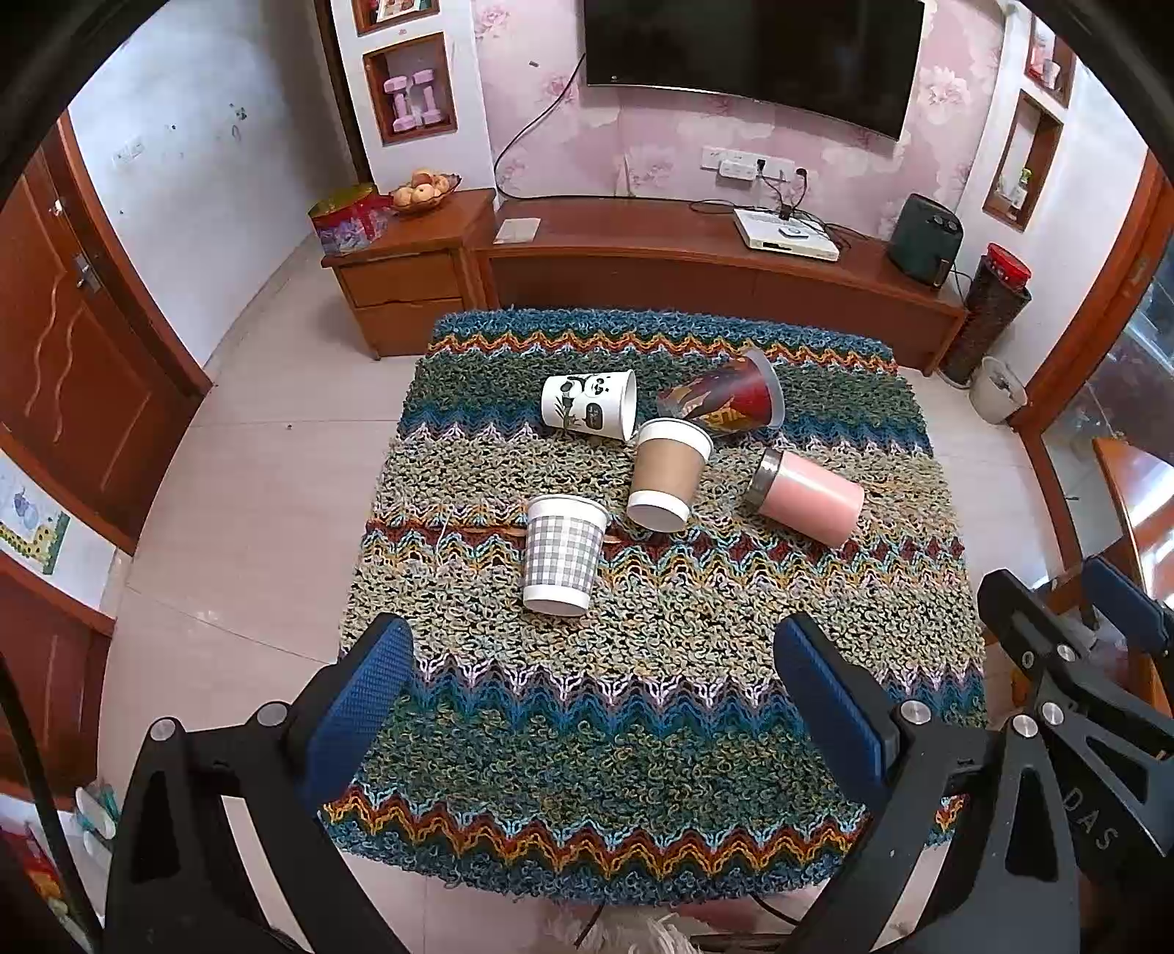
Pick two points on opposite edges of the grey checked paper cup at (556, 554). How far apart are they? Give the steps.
Physical size ≈ 5.9 cm
Edge pixels: (526, 553), (600, 557)
Size in the image = √((600 − 526)² + (557 − 553)²) = 74 px
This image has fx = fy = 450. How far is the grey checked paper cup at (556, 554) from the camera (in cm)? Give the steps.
Depth = focal length × physical size / size in the image = 450 × 5.9 / 74 = 35.9 cm
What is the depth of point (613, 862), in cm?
27.3
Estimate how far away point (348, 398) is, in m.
1.427
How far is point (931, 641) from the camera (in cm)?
34.2
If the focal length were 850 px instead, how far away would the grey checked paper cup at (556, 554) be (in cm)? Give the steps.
Depth = focal length × physical size / size in the image = 850 × 5.9 / 74 = 67.8 cm
